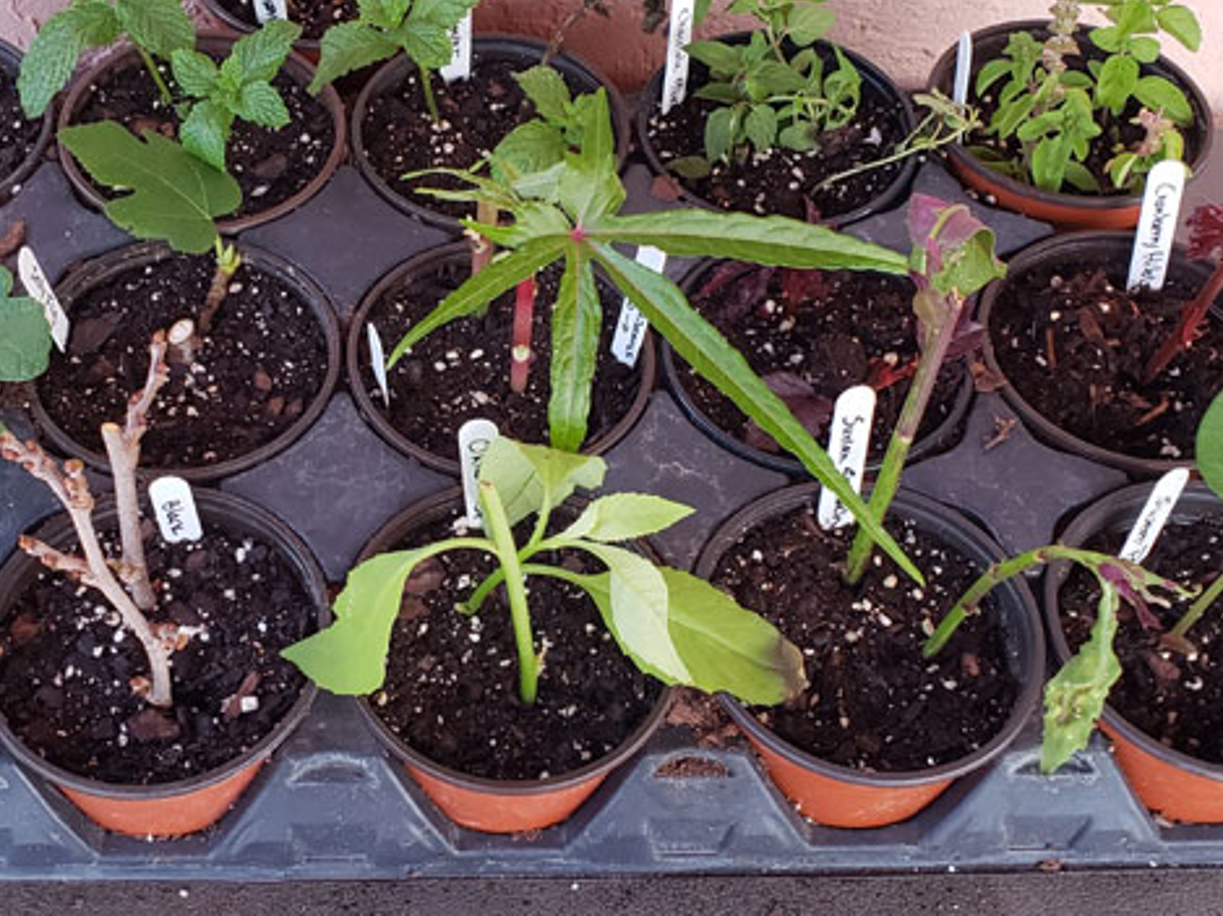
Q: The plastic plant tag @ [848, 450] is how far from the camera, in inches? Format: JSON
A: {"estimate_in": 27.7}
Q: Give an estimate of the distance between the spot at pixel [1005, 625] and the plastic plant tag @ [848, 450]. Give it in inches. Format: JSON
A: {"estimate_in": 3.3}
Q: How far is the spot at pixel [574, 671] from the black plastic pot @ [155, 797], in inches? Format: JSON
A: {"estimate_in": 5.7}
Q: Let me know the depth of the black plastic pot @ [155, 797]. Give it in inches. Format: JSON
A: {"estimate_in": 26.4}
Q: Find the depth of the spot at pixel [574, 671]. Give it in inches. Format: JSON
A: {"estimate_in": 27.9}
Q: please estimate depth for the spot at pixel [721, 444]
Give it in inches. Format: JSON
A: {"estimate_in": 30.0}
